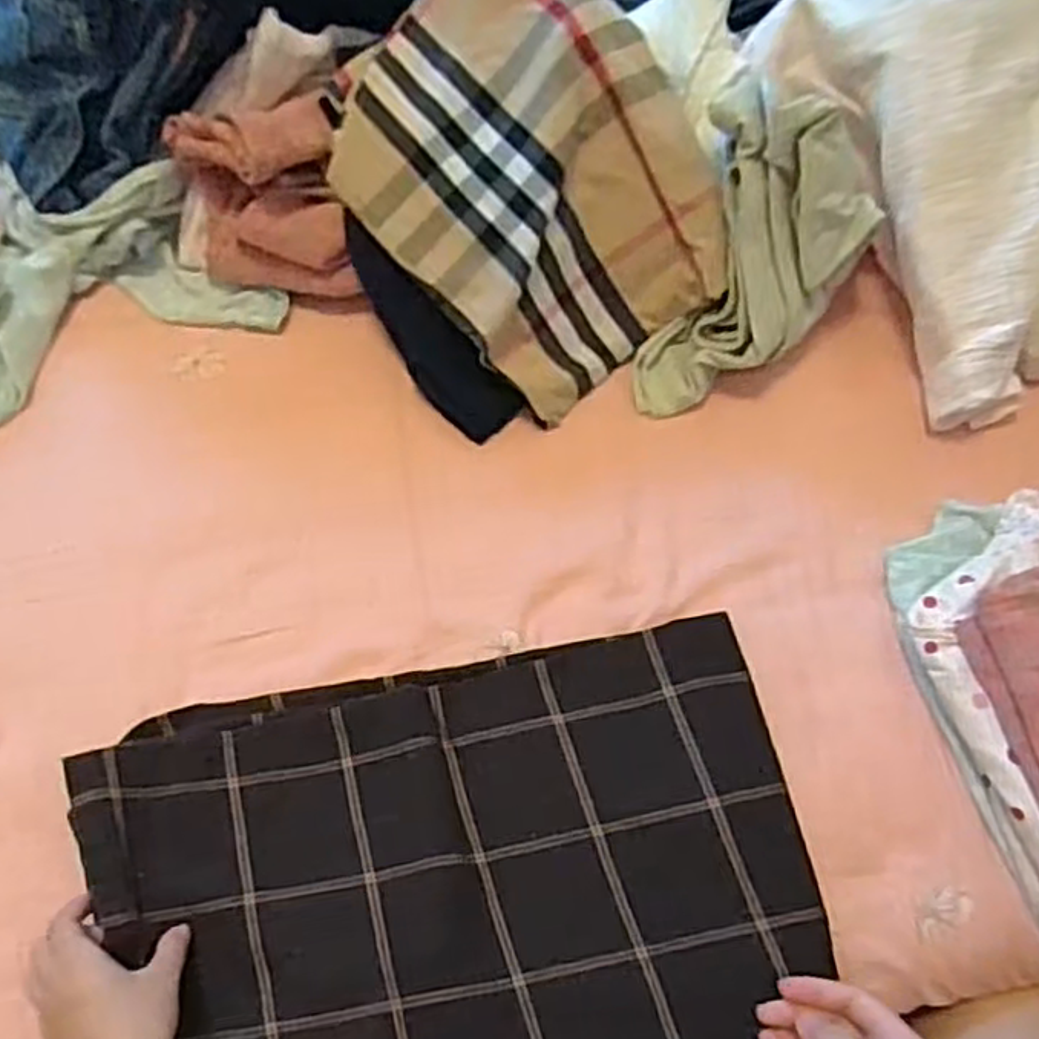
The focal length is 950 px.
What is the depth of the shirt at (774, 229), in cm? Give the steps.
Opposite edges: (803, 92), (690, 411)
True size ~ 24.1 cm
Apparent size = sqrt((803 - 690)**2 + (411 - 92)**2) = 338 px
Depth = focal length * true size / apparent size = 950 * 24.1 / 338 = 67.7 cm
